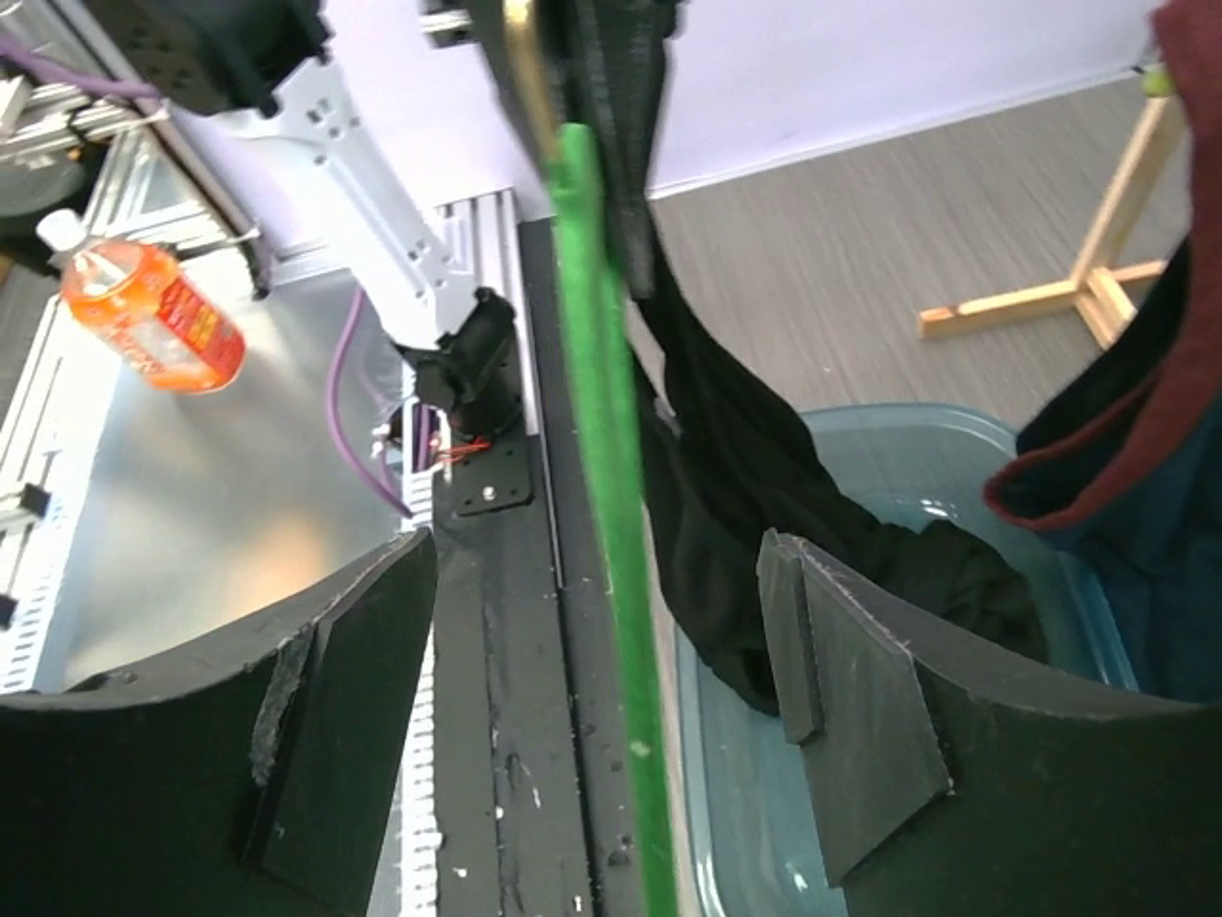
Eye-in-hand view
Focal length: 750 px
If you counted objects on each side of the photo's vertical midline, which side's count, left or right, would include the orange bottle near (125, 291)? left
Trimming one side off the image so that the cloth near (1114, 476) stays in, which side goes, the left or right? left
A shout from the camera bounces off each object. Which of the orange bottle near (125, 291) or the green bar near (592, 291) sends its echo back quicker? the green bar
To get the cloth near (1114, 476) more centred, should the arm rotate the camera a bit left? no
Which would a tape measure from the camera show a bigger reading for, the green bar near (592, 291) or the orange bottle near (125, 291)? the orange bottle
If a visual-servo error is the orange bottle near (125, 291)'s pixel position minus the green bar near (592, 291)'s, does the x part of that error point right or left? left
